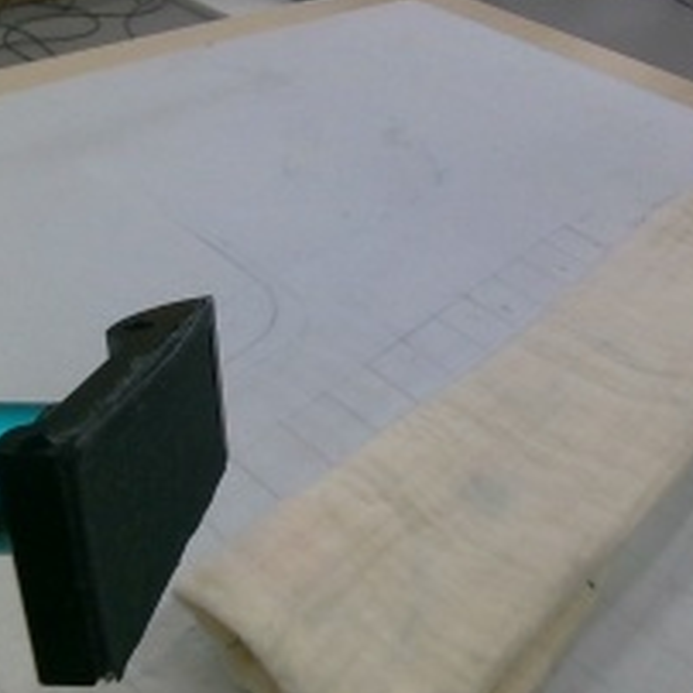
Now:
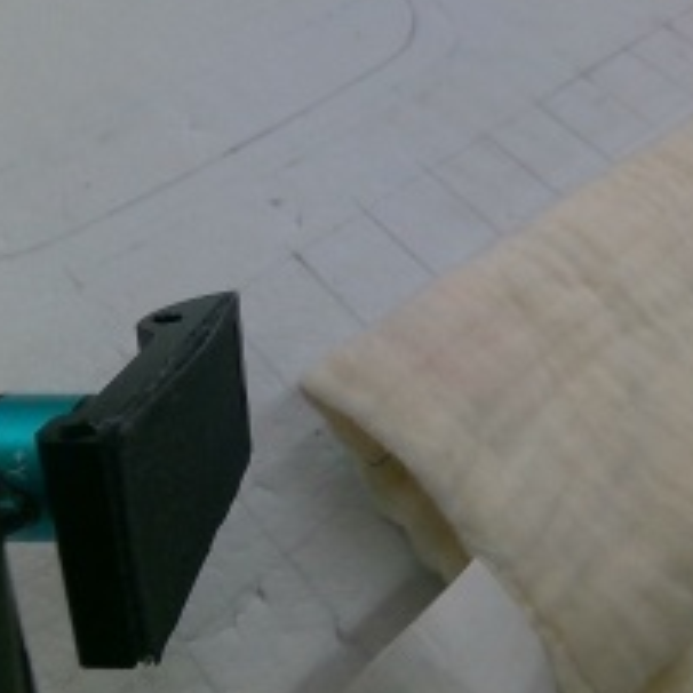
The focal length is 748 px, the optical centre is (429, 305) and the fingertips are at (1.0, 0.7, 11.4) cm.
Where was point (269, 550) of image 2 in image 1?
out of view
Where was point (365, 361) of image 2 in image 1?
[218, 569]
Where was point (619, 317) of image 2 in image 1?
[406, 520]
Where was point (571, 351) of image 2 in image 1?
[370, 548]
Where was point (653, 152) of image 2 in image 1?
[438, 398]
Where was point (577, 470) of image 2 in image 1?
[371, 633]
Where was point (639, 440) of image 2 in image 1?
[418, 608]
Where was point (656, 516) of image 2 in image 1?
[426, 660]
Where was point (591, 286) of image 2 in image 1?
[386, 500]
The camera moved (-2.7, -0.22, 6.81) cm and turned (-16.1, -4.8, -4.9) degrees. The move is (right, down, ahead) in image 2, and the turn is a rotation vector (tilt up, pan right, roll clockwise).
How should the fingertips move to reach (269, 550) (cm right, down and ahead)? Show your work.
In image 1: out of view, so can't triangulate
Depth ≈ 12.4 cm
Right of the camera = (x - centre x) * depth / focal length = (269 - 429) * 12.4 / 748 = -2.7 cm
Down from the camera = (y - centre y) * depth / focal length = (550 - 305) * 12.4 / 748 = 4.1 cm
From the fingertips = (right, down, depth) - fingertips = (-2.7, 4.1, 12.4) - (1.0, 0.7, 11.4) = (-3.7, 3.4, 1.0) cm
Would the fingertips close on that exact spot? no
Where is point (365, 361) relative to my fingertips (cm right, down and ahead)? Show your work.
In image 1: (218, 569)
Lens distortion: small
With the camera's turn undone = (218, 569) rotated by (16.1, 4.8, 4.9) degrees = (282, 331)
Disparity in x = 282 - 365 = -83 px
Pixels from centre = 282 - 429 = -147 px
Depth = (focal length * move right - pixels from centre * move ahead) / disparity = (748 * (-2.7) - (-147) * 6.81) / (-83) = (-2019.6 - (-1001.07)) / (-83) = -1018.53 / (-83) = 12.3 cm
Right of the camera = (x - centre x) * depth / focal length = (365 - 429) * 12.3 / 748 = -1.1 cm
Down from the camera = (y - centre y) * depth / focal length = (361 - 305) * 12.3 / 748 = 0.9 cm
From the fingertips = (right, down, depth) - fingertips = (-1.1, 0.9, 12.3) - (1.0, 0.7, 11.4) = (-2.1, 0.2, 0.9) cm
Would the fingertips close on that exact spot? maybe
